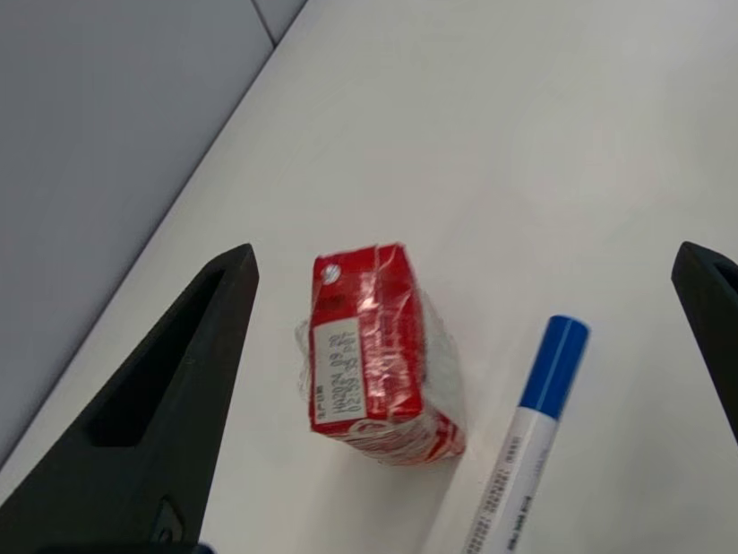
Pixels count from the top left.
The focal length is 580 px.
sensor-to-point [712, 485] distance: 19 cm
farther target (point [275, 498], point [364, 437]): point [275, 498]
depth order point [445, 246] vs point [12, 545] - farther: point [445, 246]
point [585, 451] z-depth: 21 cm
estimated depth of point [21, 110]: 23 cm
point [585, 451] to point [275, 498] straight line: 12 cm
